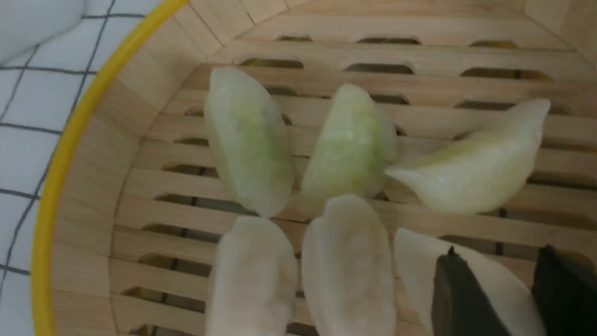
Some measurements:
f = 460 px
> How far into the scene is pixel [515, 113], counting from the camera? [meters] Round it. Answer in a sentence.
The estimated depth of pixel [515, 113] from the camera is 0.16 meters.
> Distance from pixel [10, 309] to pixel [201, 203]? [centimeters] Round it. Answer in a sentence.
The real-world distance between pixel [201, 203] and pixel [10, 309] is approximately 13 centimeters.
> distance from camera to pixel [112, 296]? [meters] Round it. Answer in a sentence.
The range from the camera to pixel [112, 296] is 0.20 meters.
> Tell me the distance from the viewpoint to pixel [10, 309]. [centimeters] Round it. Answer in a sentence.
Measured from the camera, pixel [10, 309] is 25 centimeters away.
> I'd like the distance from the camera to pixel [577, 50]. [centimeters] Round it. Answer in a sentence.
The camera sees pixel [577, 50] at a depth of 17 centimeters.
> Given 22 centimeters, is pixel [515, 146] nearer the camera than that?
Yes
